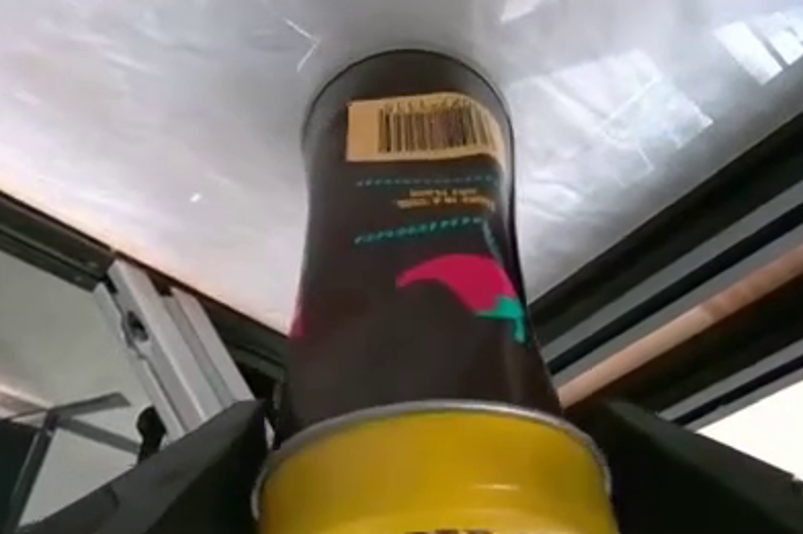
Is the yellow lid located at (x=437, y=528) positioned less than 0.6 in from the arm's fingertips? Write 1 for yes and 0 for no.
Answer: 0
